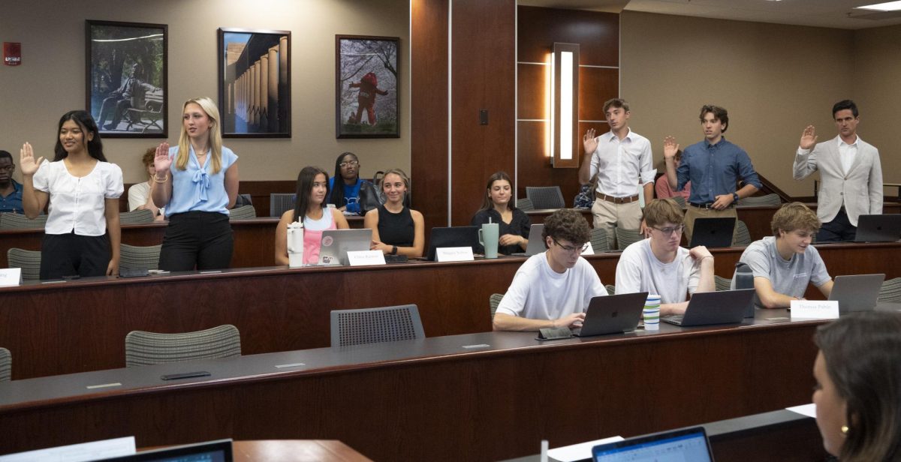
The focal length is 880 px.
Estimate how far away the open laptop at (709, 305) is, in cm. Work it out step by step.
Endpoints: (662, 319), (752, 312)
Real size ≈ 35.6 cm
Size in pixels = √((752 − 662)² + (319 − 312)²) = 90 px
Distance = focal length × real size / size in pixels = 880 × 35.6 / 90 = 348.1 cm
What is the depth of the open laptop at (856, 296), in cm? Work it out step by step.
Endpoints: (829, 294), (879, 294)
Real size ≈ 21.6 cm
Size in pixels = 879 − 829 = 50 px
Distance = focal length × real size / size in pixels = 880 × 21.6 / 50 = 380.2 cm
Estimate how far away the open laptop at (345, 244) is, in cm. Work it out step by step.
Endpoints: (320, 247), (370, 247)
Real size ≈ 27.7 cm
Size in pixels = 370 − 320 = 50 px
Distance = focal length × real size / size in pixels = 880 × 27.7 / 50 = 487.5 cm
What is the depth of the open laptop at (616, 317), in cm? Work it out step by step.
Endpoints: (577, 335), (647, 293)
Real size ≈ 30.6 cm
Size in pixels = √((647 − 577)² + (335 − 293)²) = 82 px
Distance = focal length × real size / size in pixels = 880 × 30.6 / 82 = 328.4 cm
